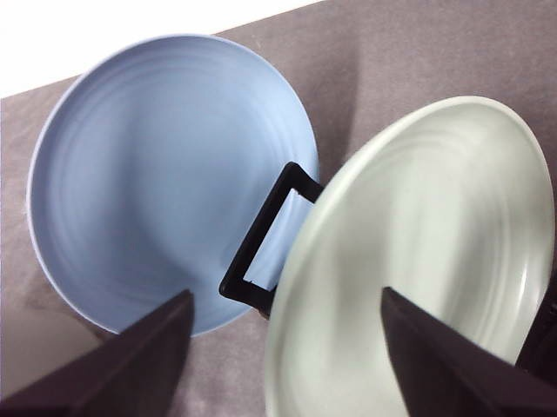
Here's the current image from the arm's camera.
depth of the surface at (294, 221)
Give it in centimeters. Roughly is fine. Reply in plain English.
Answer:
The surface at (294, 221) is at a depth of 32cm.
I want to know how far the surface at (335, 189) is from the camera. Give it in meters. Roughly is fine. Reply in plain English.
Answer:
The estimated depth of the surface at (335, 189) from the camera is 0.13m.
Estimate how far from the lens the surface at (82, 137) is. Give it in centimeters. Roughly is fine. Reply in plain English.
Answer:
The camera sees the surface at (82, 137) at a depth of 22cm.
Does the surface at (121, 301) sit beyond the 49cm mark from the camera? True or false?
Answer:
false
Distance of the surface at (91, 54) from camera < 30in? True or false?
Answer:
true
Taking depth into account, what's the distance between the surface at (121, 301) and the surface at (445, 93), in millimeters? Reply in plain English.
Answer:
Taking depth into account, the surface at (121, 301) and the surface at (445, 93) are 299mm apart.
